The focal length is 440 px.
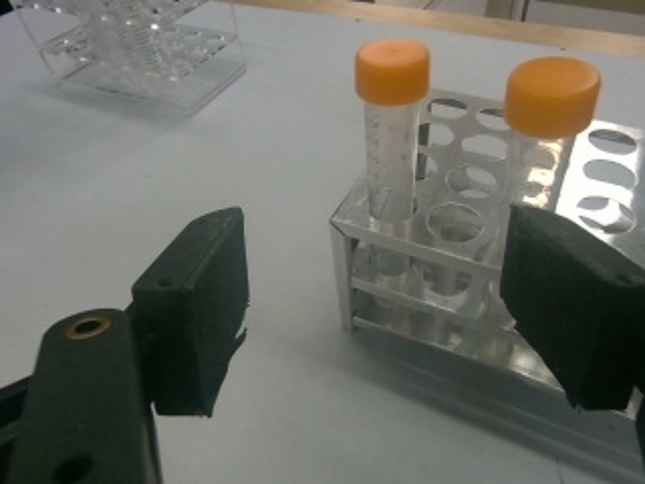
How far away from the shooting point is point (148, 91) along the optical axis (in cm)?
35.5

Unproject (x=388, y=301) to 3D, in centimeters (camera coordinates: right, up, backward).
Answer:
(2.9, -2.6, -19.3)

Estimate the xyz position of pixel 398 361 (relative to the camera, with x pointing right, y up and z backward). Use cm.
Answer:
(3.4, -5.4, -19.6)

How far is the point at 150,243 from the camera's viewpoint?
0.850 feet

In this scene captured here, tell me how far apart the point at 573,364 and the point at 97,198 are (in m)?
0.291

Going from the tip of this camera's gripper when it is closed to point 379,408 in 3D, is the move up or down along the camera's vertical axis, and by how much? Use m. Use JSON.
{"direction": "down", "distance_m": 0.063}

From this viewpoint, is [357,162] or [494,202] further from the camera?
[357,162]

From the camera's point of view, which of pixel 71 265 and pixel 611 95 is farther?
pixel 611 95

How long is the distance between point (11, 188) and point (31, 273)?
90 mm

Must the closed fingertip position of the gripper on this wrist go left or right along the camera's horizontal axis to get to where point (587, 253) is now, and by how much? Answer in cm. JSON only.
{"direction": "right", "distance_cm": 3.3}

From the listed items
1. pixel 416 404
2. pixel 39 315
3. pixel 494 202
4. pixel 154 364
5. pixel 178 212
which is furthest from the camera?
pixel 178 212

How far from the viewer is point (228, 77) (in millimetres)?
375

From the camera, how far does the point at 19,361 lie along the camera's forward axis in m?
0.212

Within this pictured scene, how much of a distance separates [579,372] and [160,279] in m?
0.074

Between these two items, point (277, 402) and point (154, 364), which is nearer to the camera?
point (154, 364)

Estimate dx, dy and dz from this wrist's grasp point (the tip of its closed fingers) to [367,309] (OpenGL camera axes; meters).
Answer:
(0.006, -0.024, -0.087)

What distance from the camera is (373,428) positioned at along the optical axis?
0.582 feet

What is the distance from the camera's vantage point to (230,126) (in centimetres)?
33.6

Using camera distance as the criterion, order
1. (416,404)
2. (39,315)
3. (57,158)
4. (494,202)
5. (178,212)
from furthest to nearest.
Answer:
(57,158)
(178,212)
(39,315)
(416,404)
(494,202)

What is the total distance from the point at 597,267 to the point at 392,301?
0.105 metres

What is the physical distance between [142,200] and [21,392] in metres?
0.236

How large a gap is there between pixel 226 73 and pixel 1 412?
36.3 centimetres

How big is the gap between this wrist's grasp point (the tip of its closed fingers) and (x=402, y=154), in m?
0.045

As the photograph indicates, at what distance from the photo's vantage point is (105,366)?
2.43 inches

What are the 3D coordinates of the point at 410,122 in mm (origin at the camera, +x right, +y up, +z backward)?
(26, 36, -130)

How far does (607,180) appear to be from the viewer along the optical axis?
0.513 feet

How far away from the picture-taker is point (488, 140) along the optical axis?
196 mm
